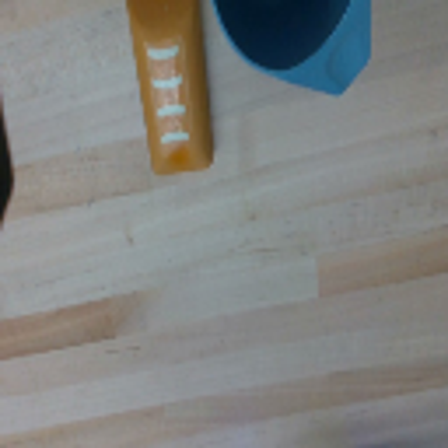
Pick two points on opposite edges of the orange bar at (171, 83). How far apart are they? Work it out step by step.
Actual size ≈ 4.4 cm
Opposite edges: (142, 88), (205, 79)
Size in pixels = sqrt((205 - 142)^2 + (88 - 79)^2) = 64 px
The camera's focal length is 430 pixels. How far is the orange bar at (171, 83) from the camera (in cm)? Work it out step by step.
Distance = focal length * actual size / size in pixels = 430 * 4.4 / 64 = 29.6 cm
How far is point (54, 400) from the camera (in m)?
0.444
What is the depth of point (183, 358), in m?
0.422
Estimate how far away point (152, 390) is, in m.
0.437
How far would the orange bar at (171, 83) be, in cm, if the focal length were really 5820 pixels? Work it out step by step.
Distance = focal length * actual size / size in pixels = 5820 * 4.4 / 64 = 400.1 cm
